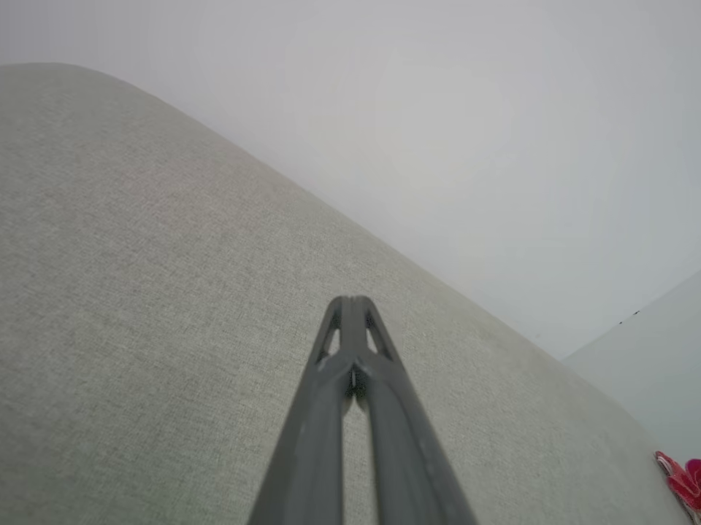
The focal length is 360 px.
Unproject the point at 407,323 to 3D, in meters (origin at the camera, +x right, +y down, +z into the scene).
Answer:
(0.053, 0.057, 0.338)

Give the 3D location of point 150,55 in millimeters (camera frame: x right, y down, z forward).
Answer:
(-290, -301, 495)

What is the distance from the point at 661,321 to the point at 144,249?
938 mm

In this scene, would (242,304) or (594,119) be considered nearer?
(242,304)

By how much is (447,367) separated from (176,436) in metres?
0.23

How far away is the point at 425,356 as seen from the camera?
31.6 centimetres

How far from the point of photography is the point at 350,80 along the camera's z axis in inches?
20.23

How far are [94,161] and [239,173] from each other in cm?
13.7

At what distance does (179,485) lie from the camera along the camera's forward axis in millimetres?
160

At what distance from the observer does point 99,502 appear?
142 millimetres

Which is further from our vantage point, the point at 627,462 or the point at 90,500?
the point at 627,462

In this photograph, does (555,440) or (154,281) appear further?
(555,440)

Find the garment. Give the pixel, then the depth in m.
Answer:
(698, 488), 0.449 m

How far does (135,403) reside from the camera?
0.17 metres

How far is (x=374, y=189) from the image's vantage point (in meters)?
0.61

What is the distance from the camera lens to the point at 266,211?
1.131ft

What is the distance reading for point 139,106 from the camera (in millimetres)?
373

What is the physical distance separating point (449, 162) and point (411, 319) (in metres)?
0.34
